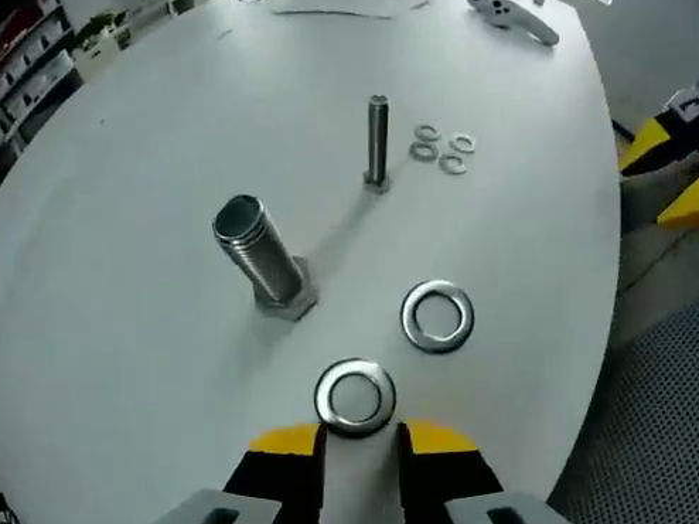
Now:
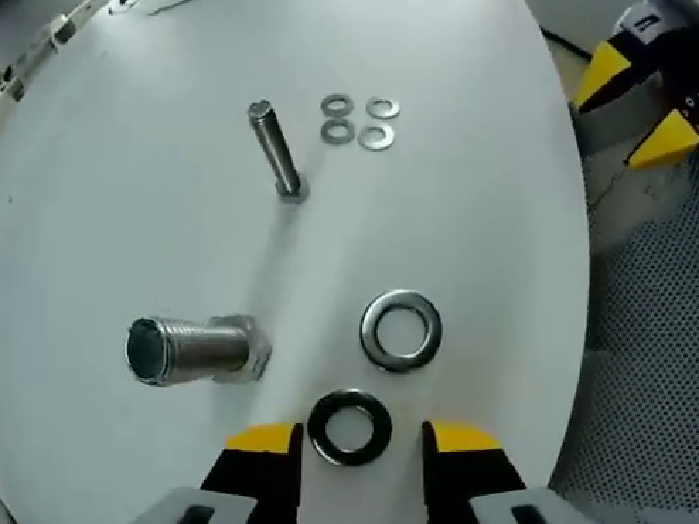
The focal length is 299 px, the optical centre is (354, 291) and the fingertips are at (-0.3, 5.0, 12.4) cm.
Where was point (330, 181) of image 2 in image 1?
[409, 186]
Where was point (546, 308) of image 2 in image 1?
[568, 338]
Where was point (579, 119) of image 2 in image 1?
[626, 195]
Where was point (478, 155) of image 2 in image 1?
[535, 200]
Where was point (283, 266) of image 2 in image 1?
[351, 237]
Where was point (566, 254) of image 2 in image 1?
[594, 299]
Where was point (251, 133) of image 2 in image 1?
[364, 117]
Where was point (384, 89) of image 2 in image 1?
[468, 130]
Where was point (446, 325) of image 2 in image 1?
[477, 323]
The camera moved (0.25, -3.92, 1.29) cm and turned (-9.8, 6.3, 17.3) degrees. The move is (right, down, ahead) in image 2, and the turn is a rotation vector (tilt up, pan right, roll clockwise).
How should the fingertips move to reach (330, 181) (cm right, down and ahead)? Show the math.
Same point in image 1: (409, 186)
Lens distortion: small
Corrected for the turn = (409, 186) rotated by (9.8, -6.3, -17.3) degrees = (335, 118)
Parallax in y = 118 - 181 = -63 px
Pixels from centre = 118 - 291 = -173 px
Depth = (focal length * move down - pixels from centre * move ahead) / parallax = (299 * (-3.92) - (-173) * 1.29) / (-63) = (-1172.08 - (-223.17)) / (-63) = -948.91 / (-63) = 15.1 cm
Right of the camera ~ -1.3 cm
Down from the camera ~ -5.8 cm
Offset = (right, down, depth) - fingertips = (-1.3, -5.8, 15.1) - (-0.3, 5.0, 12.4) = (-1.0, -10.8, 2.7) cm
Would the fingertips close on that exact spot? no
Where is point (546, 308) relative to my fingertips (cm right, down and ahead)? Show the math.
Same point in image 1: (568, 338)
Lens distortion: large, but it has little effect on this depth
Corrected for the turn = (568, 338) rotated by (9.8, -6.3, -17.3) degrees = (520, 229)
Parallax in y = 229 - 308 = -79 px
Pixels from centre = 229 - 291 = -62 px
Depth = (focal length * move down - pixels from centre * move ahead) / parallax = (299 * (-3.92) - (-62) * 1.29) / (-79) = (-1172.08 - (-79.98)) / (-79) = -1092.1 / (-79) = 13.8 cm
Right of the camera ~ 10.4 cm
Down from the camera ~ 0.9 cm
Offset = (right, down, depth) - fingertips = (10.4, 0.9, 13.8) - (-0.3, 5.0, 12.4) = (10.7, -4.1, 1.4) cm
Would the fingertips close on that exact spot? no
